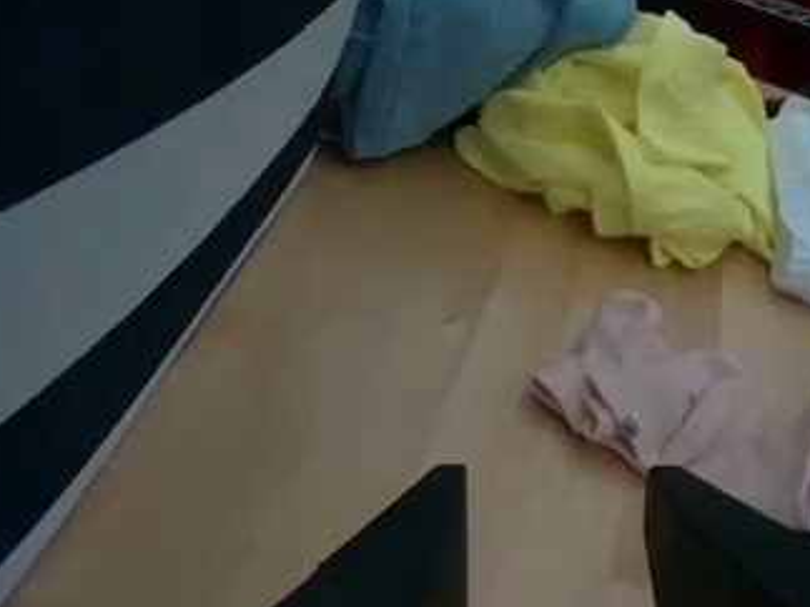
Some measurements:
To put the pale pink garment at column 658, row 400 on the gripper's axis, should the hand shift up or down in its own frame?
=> The gripper should go down.
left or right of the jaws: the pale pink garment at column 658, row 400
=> Easy: right.
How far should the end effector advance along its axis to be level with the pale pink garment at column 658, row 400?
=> Around 26.4 cm forward.
